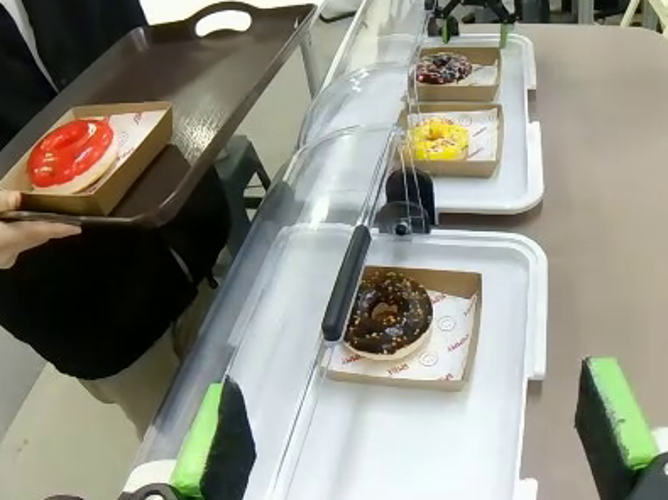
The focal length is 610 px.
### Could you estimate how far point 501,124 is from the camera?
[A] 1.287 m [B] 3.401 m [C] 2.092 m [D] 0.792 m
[D] 0.792 m

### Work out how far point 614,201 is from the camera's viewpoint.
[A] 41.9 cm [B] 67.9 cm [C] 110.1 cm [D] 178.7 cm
[B] 67.9 cm

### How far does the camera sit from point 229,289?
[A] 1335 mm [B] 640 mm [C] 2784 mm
[B] 640 mm

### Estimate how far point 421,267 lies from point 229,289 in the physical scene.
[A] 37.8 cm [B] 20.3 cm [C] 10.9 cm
[B] 20.3 cm

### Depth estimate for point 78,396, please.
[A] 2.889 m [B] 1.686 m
[B] 1.686 m

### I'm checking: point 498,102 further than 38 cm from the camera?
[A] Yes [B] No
[A] Yes

